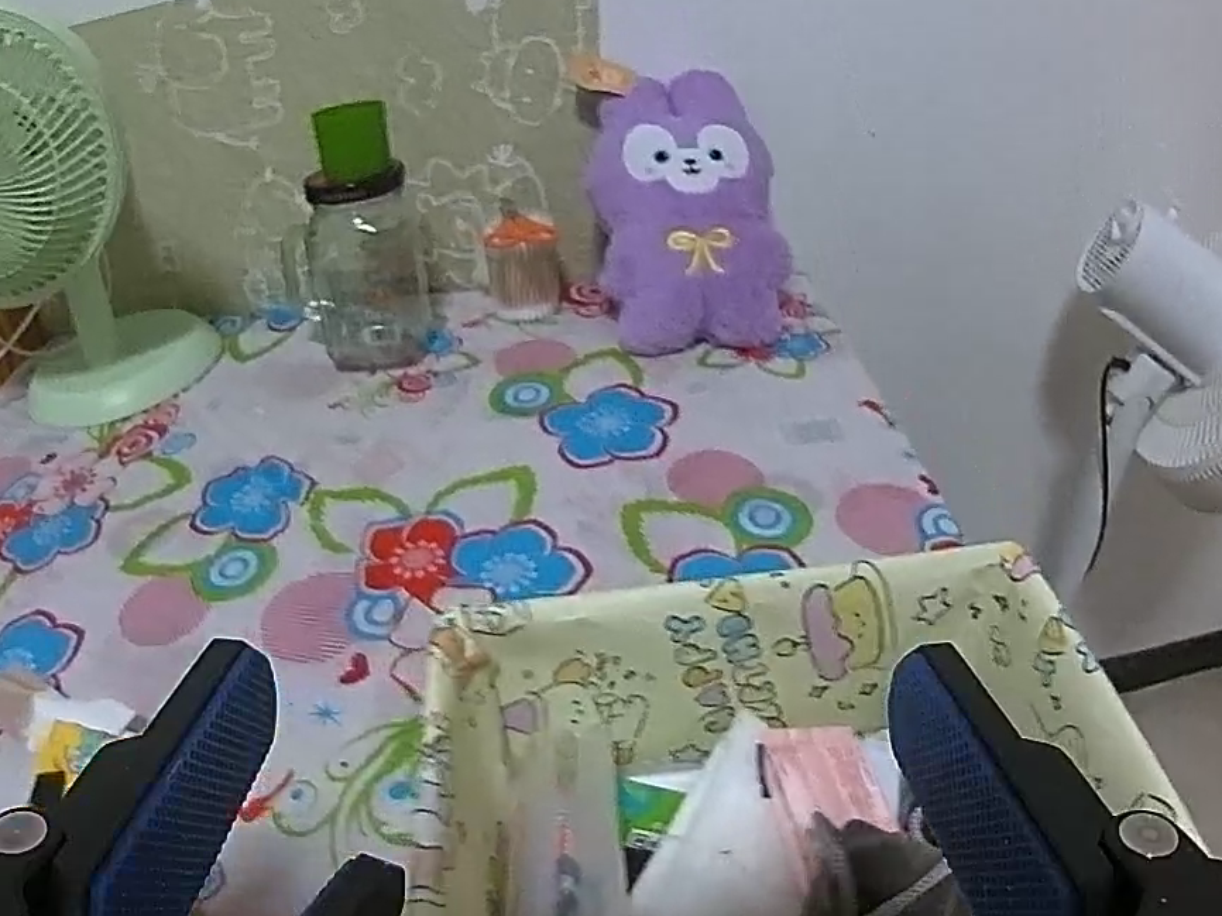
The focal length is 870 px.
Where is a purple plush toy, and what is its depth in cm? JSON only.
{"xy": [676, 174], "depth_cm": 59.6}
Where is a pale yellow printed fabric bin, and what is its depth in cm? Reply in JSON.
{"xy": [669, 664], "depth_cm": 26.9}
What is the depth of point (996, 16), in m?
0.63
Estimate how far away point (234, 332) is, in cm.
70.2
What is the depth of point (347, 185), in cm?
55.3
